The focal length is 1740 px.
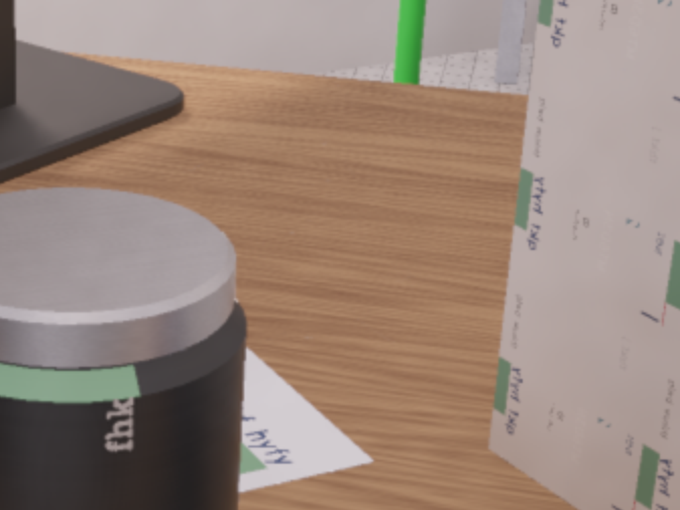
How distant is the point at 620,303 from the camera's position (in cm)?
52.3

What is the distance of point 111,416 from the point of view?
1.303 ft

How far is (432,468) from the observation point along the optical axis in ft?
1.882

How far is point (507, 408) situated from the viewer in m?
0.575

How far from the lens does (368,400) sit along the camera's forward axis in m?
0.614

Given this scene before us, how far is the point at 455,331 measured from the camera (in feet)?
2.198

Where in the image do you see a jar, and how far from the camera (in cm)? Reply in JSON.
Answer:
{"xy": [69, 454], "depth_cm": 39.9}

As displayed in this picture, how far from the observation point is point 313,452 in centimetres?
57.7
